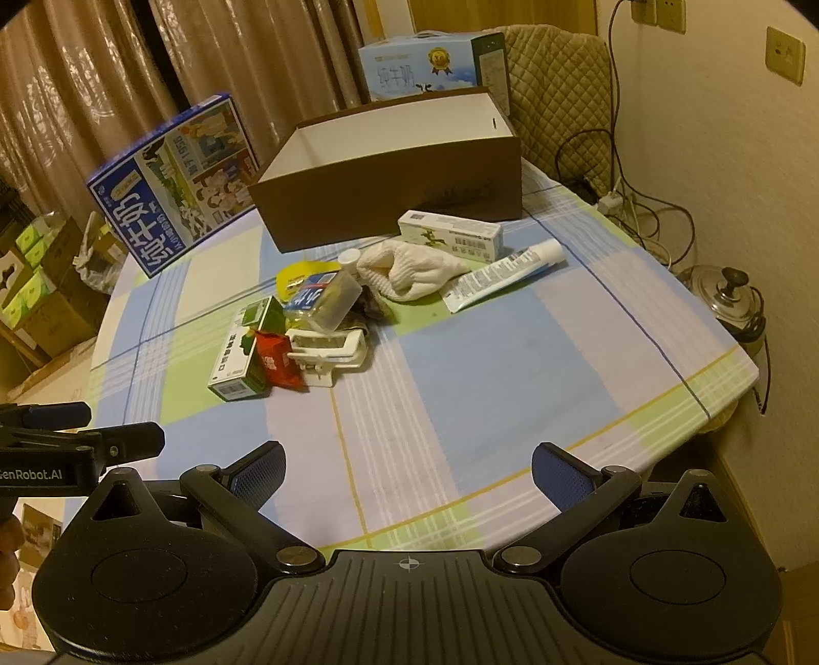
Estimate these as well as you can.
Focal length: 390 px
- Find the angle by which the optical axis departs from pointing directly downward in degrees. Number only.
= 42
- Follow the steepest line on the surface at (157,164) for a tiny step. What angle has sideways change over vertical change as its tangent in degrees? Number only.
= 3
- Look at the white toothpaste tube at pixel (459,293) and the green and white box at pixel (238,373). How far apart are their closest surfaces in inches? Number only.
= 7.6
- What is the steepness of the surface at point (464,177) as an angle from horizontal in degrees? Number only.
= 88
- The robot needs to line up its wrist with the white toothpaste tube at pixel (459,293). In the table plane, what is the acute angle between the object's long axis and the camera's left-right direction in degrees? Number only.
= 17
